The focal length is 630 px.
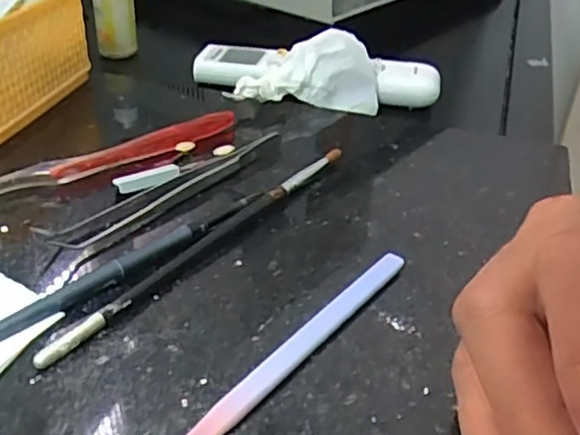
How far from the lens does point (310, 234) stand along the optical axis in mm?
285

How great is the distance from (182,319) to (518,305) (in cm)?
12.7

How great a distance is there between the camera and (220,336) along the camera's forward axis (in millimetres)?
229

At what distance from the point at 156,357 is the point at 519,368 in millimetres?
124

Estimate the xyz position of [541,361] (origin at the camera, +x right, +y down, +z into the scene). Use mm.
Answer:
(56, 32, 145)

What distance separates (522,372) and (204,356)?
113 mm

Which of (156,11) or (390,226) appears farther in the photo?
(156,11)

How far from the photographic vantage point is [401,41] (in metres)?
0.599

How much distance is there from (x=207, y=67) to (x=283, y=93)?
0.326 feet

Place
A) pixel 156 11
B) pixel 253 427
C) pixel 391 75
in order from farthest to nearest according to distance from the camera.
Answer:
pixel 156 11 → pixel 391 75 → pixel 253 427

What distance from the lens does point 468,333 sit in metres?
0.154

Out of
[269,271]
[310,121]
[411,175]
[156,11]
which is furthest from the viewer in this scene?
[156,11]

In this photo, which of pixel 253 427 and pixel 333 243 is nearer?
pixel 253 427

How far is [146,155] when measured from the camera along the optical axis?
1.087ft

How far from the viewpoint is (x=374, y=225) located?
11.52 inches

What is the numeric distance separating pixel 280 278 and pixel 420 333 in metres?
0.060

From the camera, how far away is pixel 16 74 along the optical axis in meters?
0.338

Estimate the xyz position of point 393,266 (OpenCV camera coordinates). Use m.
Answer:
(0.043, 0.020, 0.263)

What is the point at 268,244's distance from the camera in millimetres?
276

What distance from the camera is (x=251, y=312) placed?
9.44 inches

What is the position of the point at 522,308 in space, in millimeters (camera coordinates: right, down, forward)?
(54, 21, 151)

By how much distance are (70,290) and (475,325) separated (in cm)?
15.1

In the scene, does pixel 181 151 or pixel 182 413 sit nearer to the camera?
pixel 182 413
